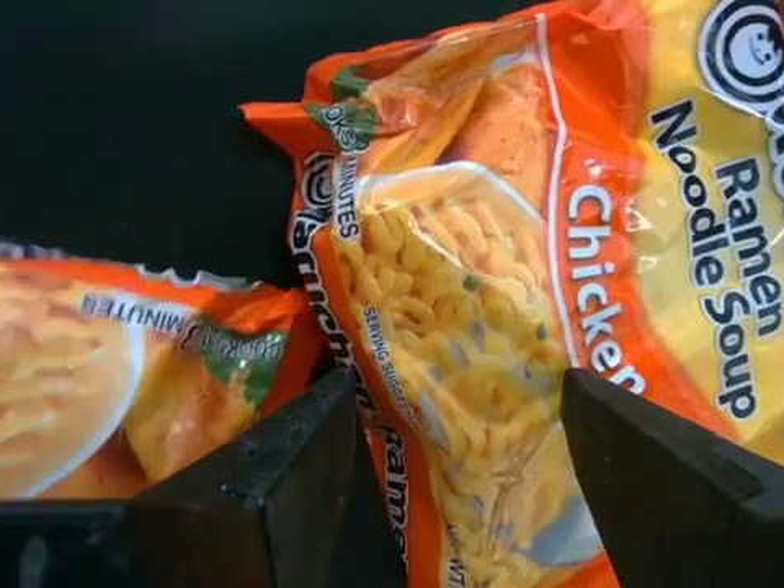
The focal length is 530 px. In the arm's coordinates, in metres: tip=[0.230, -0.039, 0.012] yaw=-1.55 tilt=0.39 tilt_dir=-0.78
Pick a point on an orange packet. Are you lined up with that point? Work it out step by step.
Orange packet: pixel (572, 311)
Where the gripper would land: (462, 391)
Offset right in the picture ≈ 0.019 m
Offset up in the picture ≈ 0.018 m
Picture right, in the arm's axes = (cos(yaw), sin(yaw)) = (cos(-1.55), sin(-1.55)) = (0.021, -1.000)
Picture up, in the arm's axes = (-sin(yaw), cos(yaw)) = (1.000, 0.021)
Move = offset right × picture right + offset up × picture up = 0.019 × (0.021, -1.000) + 0.018 × (1.000, 0.021) = (0.018, -0.019) m
Target = tip + move = (0.230, -0.039) + (0.018, -0.019) = (0.248, -0.058) m
Distance to move = √(0.018² + (-0.019)²) = 0.026 m
Lined up (within 0.02 m)? 0.026 ≥ 0.02, so no
